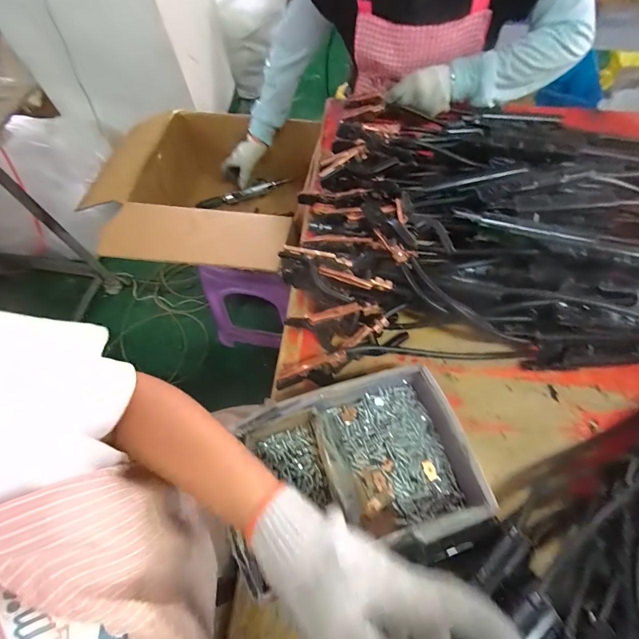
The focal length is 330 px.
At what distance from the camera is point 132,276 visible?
1474 mm

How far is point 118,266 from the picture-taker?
1430mm

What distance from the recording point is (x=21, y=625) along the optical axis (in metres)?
0.165

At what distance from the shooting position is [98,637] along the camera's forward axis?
19.0 cm

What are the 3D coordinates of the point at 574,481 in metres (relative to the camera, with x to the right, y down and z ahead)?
(0.302, 0.192, 0.394)

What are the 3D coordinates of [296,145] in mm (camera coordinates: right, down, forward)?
(-67, -510, 973)

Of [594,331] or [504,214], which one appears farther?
[504,214]

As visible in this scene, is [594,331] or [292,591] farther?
[594,331]

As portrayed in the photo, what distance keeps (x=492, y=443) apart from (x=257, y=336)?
938mm

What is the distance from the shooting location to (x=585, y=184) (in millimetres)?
512

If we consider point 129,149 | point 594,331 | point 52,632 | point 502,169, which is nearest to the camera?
point 52,632

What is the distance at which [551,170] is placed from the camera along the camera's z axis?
0.507 m

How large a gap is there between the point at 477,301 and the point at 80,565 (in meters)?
0.440

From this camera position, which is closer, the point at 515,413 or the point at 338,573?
the point at 338,573

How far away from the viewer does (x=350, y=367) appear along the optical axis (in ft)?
1.528

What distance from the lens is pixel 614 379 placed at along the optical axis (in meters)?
0.454

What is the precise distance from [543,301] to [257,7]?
2023 mm

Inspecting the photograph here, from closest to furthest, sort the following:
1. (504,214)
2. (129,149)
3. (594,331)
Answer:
(594,331), (504,214), (129,149)

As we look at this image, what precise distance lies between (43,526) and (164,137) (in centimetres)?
99.2

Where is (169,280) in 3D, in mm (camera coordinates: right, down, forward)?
(-647, -167, 1437)

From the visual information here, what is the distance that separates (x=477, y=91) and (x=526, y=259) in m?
0.402

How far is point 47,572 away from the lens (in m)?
0.170

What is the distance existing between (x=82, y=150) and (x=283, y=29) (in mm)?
1093
